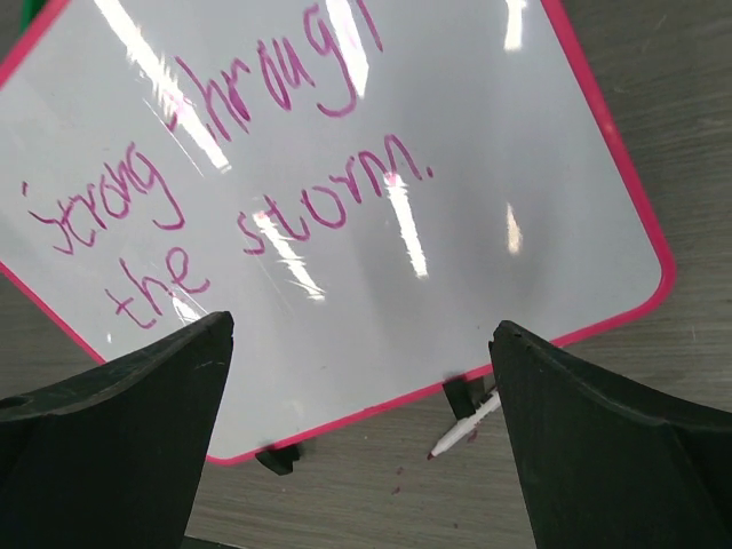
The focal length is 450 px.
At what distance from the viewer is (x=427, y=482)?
0.308 meters

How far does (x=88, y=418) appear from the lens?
0.242ft

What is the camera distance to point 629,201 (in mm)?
200

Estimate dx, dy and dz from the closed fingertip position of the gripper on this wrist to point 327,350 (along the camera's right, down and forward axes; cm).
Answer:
(-2.2, 2.9, 12.5)

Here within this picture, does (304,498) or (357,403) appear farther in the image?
(304,498)

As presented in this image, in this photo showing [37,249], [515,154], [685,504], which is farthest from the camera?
[37,249]

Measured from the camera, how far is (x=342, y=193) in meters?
0.222

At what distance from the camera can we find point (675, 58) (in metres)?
0.240

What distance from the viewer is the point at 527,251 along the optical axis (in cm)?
22.0

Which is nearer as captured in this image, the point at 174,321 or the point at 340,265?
the point at 340,265

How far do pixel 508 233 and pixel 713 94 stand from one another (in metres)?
0.137

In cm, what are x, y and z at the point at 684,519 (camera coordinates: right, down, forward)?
(4.5, 3.5, 6.3)

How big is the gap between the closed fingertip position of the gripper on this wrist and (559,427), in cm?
7.0

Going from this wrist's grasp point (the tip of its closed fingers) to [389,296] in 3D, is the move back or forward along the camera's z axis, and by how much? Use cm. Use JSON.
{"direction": "forward", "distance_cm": 9.8}

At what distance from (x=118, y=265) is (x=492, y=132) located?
22.8cm

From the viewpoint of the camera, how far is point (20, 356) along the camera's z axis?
0.510m

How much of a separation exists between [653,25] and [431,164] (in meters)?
0.158

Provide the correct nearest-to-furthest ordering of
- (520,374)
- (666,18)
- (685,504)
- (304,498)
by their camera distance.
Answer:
(685,504), (520,374), (666,18), (304,498)

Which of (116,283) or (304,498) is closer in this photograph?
(116,283)

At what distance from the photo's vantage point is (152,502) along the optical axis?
96 mm

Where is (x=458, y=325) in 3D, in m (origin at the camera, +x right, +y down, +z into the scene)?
(0.050, 0.029, 0.248)

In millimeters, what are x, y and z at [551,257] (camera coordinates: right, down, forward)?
(90, -8, 219)

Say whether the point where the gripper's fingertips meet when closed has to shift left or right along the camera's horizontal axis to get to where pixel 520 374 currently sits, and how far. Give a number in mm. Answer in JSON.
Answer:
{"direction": "right", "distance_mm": 44}

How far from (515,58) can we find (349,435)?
0.267 meters

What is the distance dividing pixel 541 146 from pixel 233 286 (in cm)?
18.0

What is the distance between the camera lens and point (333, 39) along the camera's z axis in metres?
0.189

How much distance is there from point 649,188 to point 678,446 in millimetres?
231
